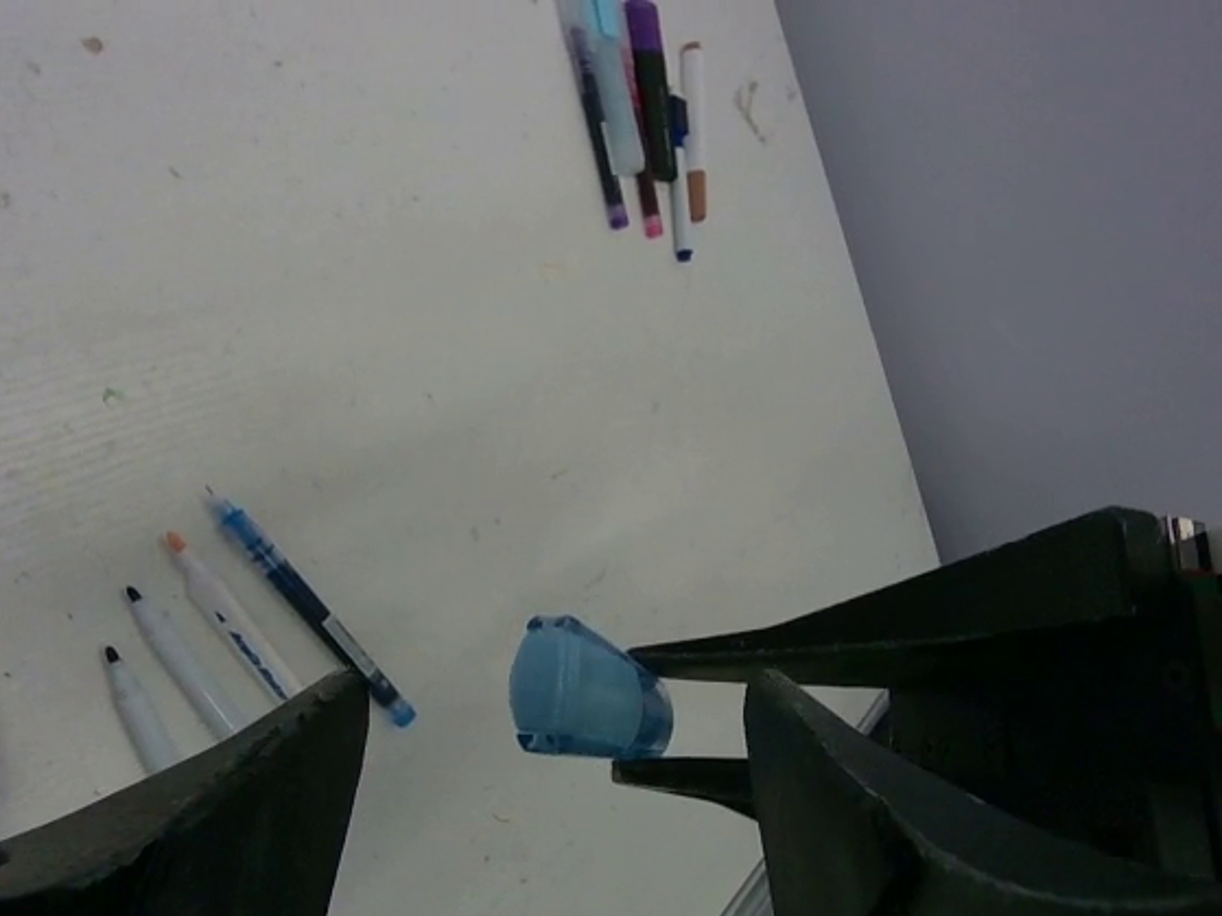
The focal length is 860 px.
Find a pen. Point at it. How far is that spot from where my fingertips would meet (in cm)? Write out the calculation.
Where the fingertips would meet: at (565, 672), depth ≈ 14.8 cm
Pen: at (237, 523), depth ≈ 31.0 cm
Ahead = object depth - fingertip depth = 31.0 - 14.8 = 16.2 cm
Right of the fingertips ≈ -12.9 cm
Down from the fingertips ≈ -2.7 cm
Total distance = √(ahead² + right² + down²) = √(16.2² + (-12.9)² + (-2.7)²) = 20.9 cm
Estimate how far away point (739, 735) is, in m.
0.525
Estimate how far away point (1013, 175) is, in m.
0.653
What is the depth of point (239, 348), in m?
0.322
